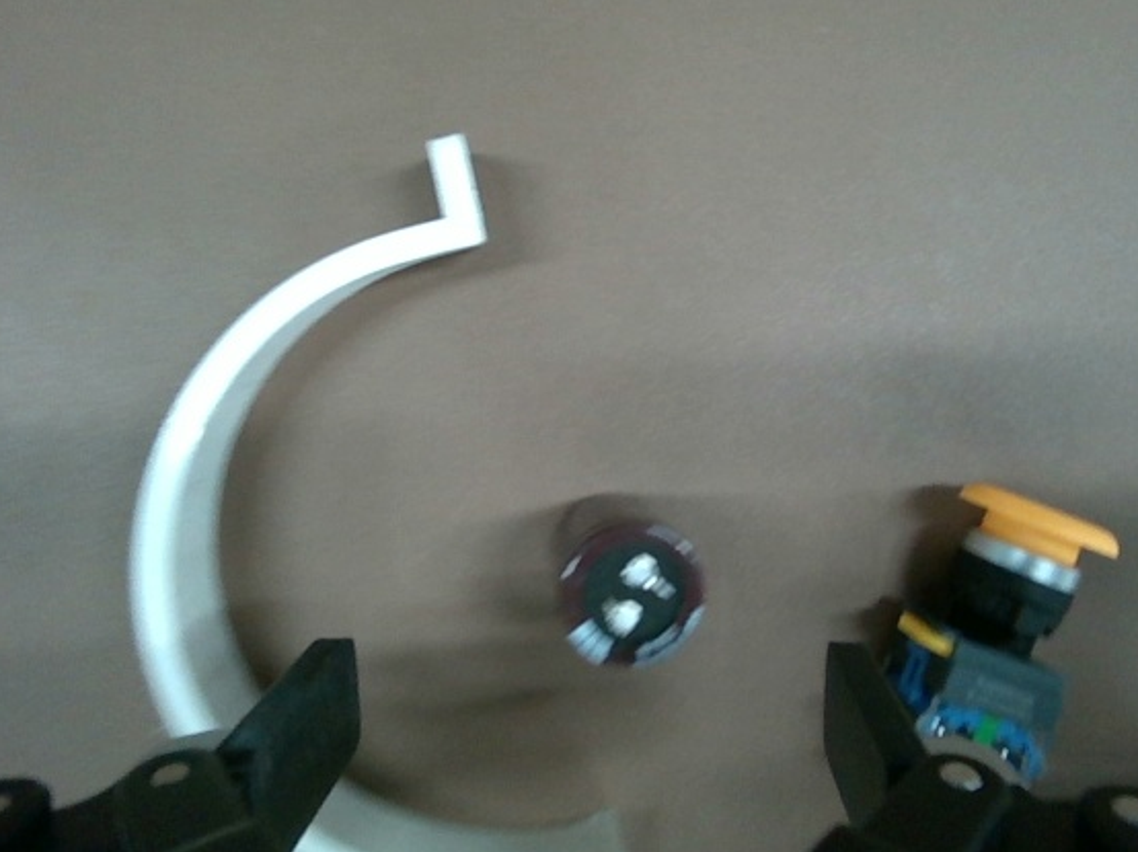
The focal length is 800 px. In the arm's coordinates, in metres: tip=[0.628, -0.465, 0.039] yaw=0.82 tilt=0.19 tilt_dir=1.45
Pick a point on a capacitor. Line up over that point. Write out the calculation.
Capacitor: at (631, 596)
Spot straight below the gripper: (578, 636)
Offset right in the picture: about 0.007 m
Offset up in the picture: about 0.020 m
Picture right, in the arm's axes = (cos(yaw), sin(yaw)) = (cos(0.82), sin(0.82)) = (0.682, 0.731)
Picture up, in the arm's axes = (-sin(yaw), cos(yaw)) = (-0.731, 0.682)
Move = offset right * picture right + offset up * picture up = 0.007 * (0.682, 0.731) + 0.020 * (-0.731, 0.682) = (-0.010, 0.019) m
Goal = tip + move = (0.628, -0.465) + (-0.010, 0.019) = (0.618, -0.446) m
Length of the move = sqrt((-0.010)^2 + 0.019^2) = 0.021 m
Lined up before the move (within 0.02 m)? 0.021 >= 0.02, so no
